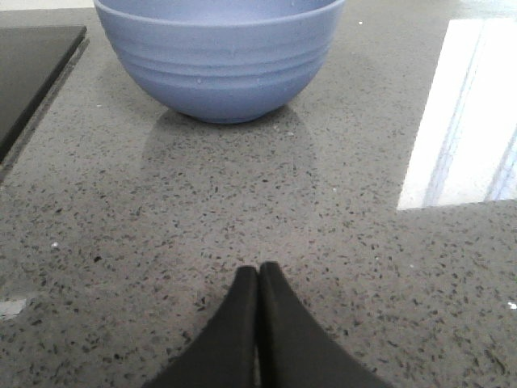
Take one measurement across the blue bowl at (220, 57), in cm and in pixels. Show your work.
Physical size ≈ 11.7 cm
Opposite edges: (120, 61), (323, 61)
Size in the image = 323 - 120 = 203 px
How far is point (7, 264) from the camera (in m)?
0.165
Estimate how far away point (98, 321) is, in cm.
14.4
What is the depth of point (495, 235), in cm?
18.0
